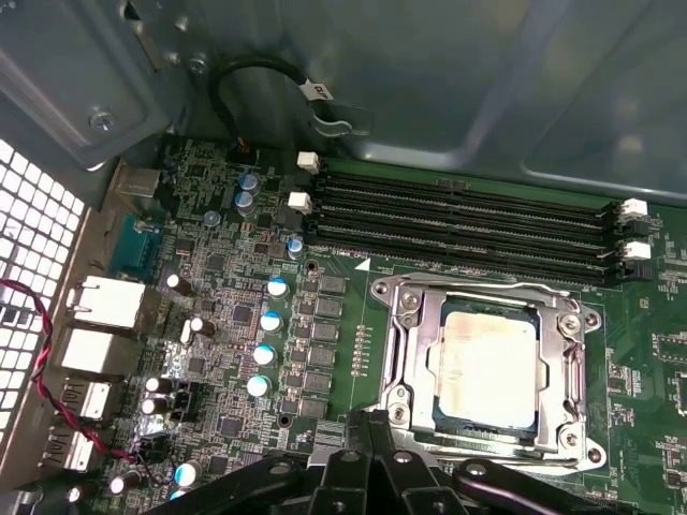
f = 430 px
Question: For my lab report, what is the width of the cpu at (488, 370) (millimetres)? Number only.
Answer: 45

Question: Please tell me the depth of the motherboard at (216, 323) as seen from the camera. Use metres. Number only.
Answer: 0.185

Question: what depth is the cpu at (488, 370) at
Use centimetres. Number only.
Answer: 17.4

